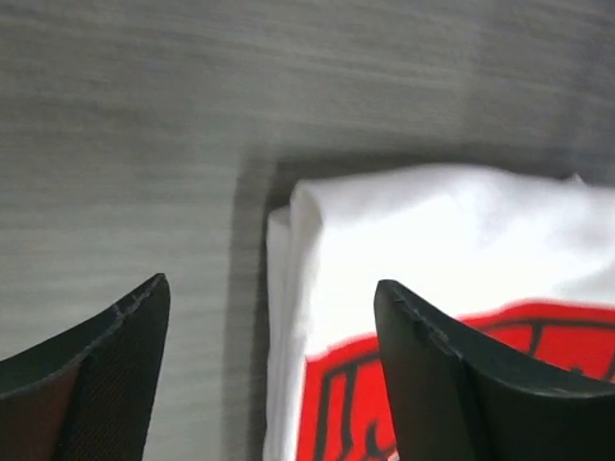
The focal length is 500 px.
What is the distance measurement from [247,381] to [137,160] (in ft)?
0.415

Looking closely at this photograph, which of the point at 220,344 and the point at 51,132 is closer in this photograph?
the point at 51,132

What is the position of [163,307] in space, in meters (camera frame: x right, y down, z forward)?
(-0.040, 0.022, 0.138)

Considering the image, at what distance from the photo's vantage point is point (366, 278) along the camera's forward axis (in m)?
0.219

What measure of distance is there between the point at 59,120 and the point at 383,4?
0.146 metres

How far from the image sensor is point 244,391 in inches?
10.12

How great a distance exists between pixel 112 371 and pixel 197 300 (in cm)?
13.3

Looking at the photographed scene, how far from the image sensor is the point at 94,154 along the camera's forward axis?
0.187 metres

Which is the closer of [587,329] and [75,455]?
[75,455]

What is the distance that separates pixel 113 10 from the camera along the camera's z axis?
0.175m

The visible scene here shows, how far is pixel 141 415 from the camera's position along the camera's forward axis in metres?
0.116

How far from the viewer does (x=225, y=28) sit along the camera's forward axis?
0.639ft

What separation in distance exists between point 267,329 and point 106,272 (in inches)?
3.36

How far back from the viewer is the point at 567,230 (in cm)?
27.5

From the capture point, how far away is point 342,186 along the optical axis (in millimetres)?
212

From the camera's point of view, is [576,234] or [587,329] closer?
[576,234]

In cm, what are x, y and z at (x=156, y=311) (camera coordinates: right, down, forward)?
(-4.0, 2.2, 13.1)

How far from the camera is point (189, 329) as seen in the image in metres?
0.230

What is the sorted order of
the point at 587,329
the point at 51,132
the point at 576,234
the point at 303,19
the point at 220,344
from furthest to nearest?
the point at 587,329 > the point at 576,234 > the point at 220,344 > the point at 303,19 > the point at 51,132

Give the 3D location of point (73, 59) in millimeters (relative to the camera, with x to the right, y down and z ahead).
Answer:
(-84, -61, 173)

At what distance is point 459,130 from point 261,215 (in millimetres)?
118

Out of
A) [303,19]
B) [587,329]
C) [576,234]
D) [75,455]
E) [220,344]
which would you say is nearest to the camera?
[75,455]

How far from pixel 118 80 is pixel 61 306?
3.69 inches
